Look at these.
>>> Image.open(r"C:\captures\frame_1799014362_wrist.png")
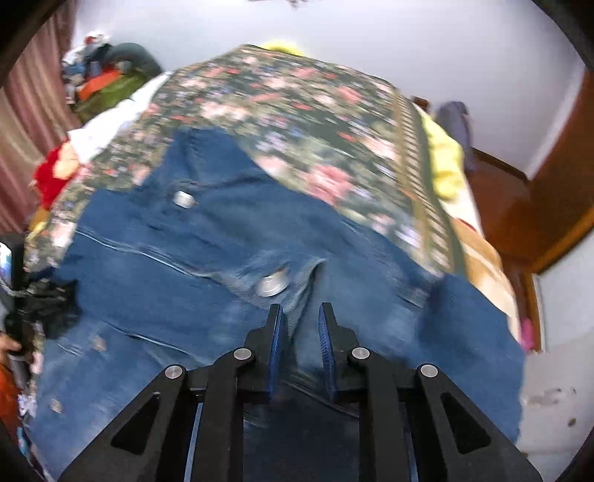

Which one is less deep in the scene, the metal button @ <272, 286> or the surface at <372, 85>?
I'd say the metal button @ <272, 286>.

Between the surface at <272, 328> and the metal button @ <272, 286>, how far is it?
roughly 0.063 m

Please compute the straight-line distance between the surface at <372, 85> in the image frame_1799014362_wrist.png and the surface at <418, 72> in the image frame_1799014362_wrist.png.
Estimated: 0.983 m.

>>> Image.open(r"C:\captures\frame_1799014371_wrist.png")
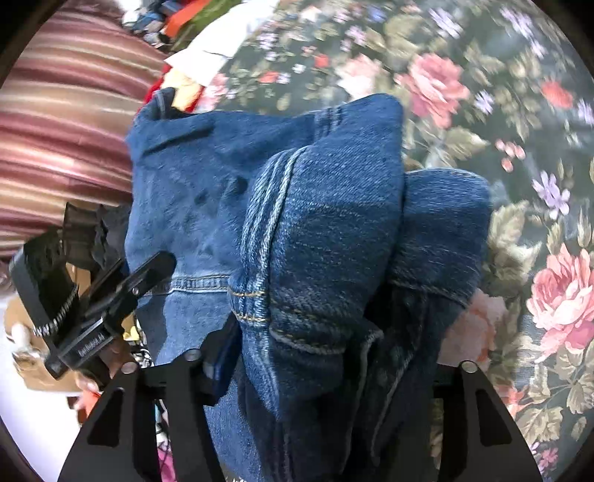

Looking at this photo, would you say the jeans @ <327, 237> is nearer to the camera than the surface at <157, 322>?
yes

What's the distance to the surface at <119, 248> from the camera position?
About 0.873 m.

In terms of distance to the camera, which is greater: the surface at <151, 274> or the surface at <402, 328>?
The more distant is the surface at <151, 274>.

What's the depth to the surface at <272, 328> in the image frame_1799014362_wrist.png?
I'd say 0.095 m.

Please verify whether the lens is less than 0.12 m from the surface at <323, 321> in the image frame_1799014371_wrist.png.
yes

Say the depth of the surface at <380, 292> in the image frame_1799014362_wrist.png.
Its depth is about 0.163 m.

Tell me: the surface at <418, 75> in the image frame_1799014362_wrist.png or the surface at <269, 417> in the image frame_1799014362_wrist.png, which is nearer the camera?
The nearer one is the surface at <269, 417> in the image frame_1799014362_wrist.png.

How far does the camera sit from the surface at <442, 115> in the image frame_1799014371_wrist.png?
0.106 m from the camera.

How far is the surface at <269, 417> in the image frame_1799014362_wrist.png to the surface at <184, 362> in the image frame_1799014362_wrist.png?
Straight line: 0.076 m.

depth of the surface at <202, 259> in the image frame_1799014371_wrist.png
About 0.137 m.

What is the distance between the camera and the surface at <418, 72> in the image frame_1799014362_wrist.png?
Roughly 0.893 m.

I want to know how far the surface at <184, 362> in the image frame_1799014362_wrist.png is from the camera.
It's roughly 0.143 m from the lens.

